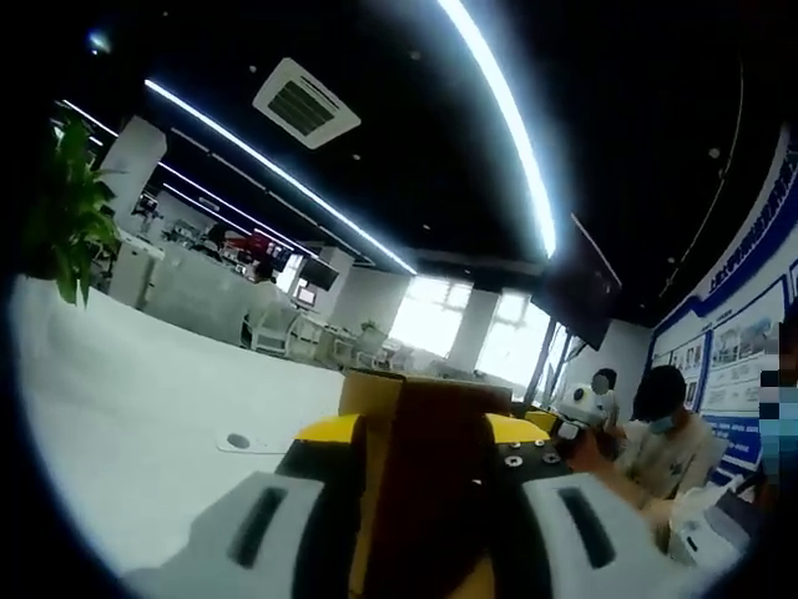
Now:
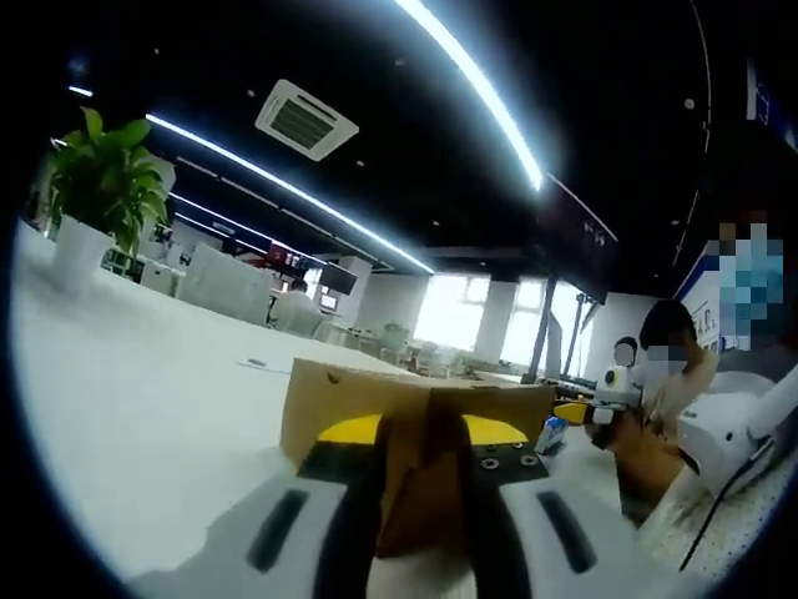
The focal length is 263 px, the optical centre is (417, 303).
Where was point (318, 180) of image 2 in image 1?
[310, 168]
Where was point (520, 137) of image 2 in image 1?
[531, 156]
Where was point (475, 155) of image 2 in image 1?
[478, 164]
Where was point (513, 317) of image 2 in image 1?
[491, 328]
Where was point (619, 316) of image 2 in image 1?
hidden
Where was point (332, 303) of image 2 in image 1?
[310, 298]
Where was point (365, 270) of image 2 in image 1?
[347, 263]
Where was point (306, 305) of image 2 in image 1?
[282, 300]
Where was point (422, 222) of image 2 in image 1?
[411, 223]
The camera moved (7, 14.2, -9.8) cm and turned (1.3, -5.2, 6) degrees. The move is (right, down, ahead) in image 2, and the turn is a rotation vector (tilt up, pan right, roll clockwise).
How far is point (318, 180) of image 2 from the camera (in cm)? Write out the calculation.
In image 1: (310, 168)
Lens distortion: too large to triangulate
Estimated depth ≈ 332.7 cm
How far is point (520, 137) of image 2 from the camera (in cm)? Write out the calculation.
In image 1: (531, 156)
Lens distortion: too large to triangulate
Estimated depth ≈ 161.9 cm
